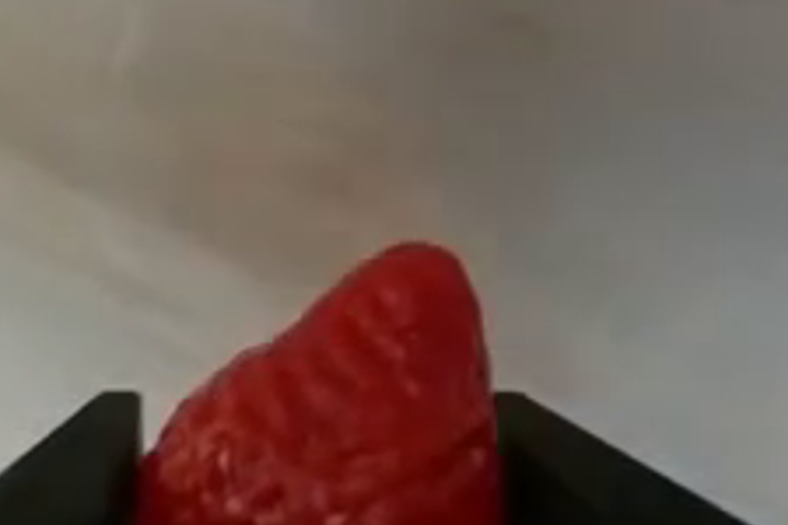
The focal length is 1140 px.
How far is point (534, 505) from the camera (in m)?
0.088
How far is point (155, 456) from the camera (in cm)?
9.1
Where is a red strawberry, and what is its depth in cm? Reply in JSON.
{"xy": [323, 488], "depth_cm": 8.4}
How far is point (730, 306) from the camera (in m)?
0.115
